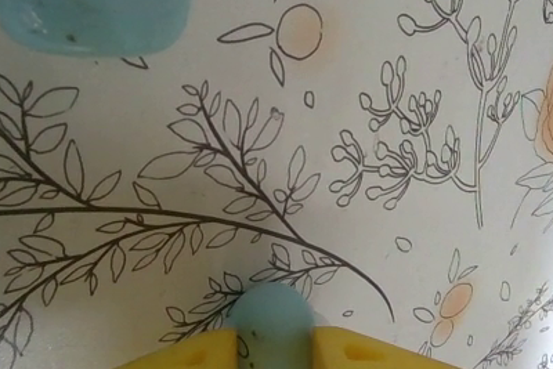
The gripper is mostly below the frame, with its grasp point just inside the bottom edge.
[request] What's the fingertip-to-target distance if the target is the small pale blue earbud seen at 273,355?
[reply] 2 mm
